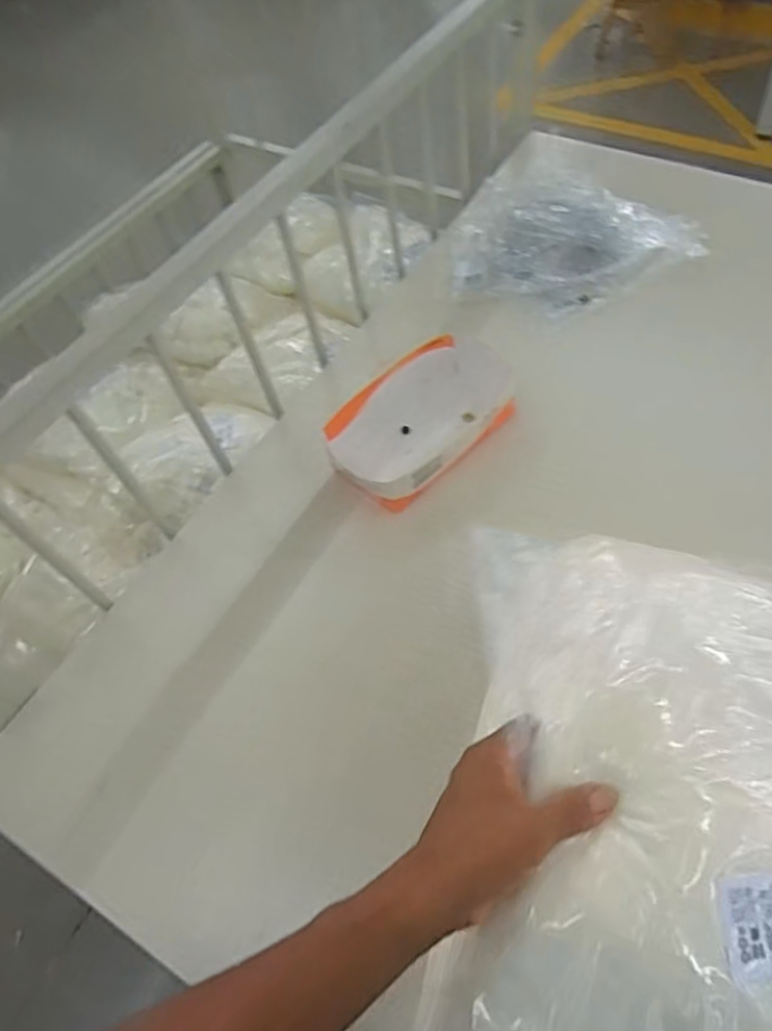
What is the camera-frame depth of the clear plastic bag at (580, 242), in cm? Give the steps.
Edge pixels: (468, 206), (702, 255)
Actual size across the view ≈ 33.8 cm
Apparent size = sqrt((702 - 468)^2 + (255 - 206)^2) = 239 px
Focal length ≈ 670 px
Depth = focal length * actual size / apparent size = 670 * 33.8 / 239 = 94.8 cm
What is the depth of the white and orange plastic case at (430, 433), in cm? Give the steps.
Edge pixels: (346, 478), (493, 353)
Actual size across the view ≈ 22.7 cm
Apparent size = sqrt((493 - 346)^2 + (478 - 353)^2) = 193 px
Depth = focal length * actual size / apparent size = 670 * 22.7 / 193 = 78.8 cm
